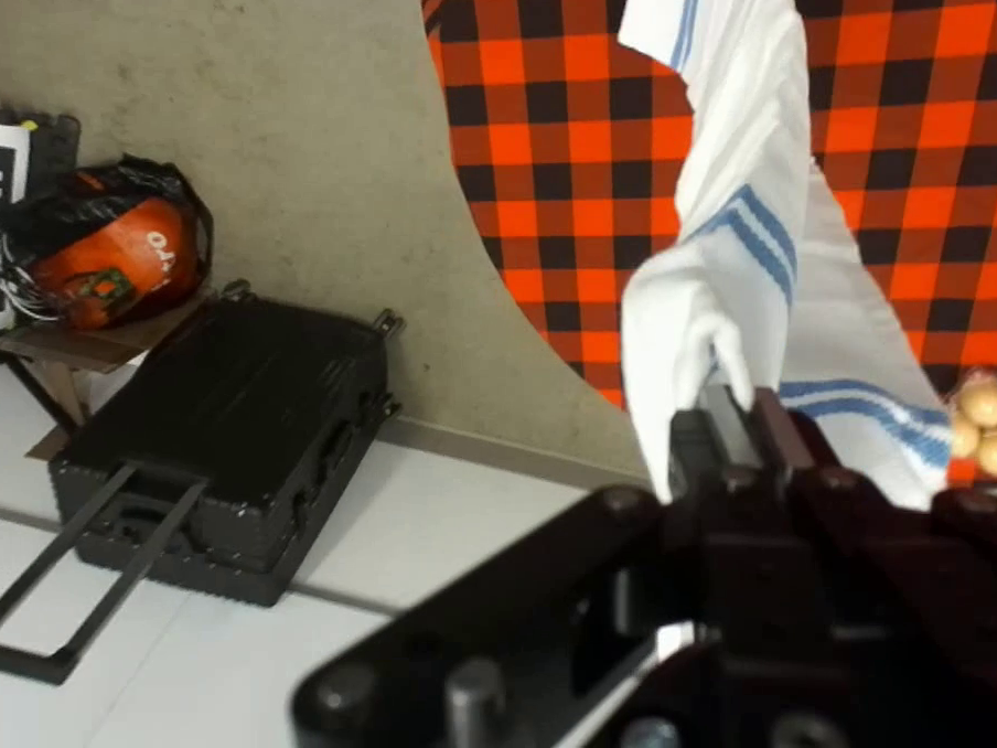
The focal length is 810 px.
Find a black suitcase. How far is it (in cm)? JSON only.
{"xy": [201, 473], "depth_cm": 144.3}
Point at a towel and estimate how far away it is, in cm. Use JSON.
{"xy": [754, 308], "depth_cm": 18.1}
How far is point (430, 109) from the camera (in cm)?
159.7
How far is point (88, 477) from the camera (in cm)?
143.2
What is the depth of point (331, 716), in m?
0.08
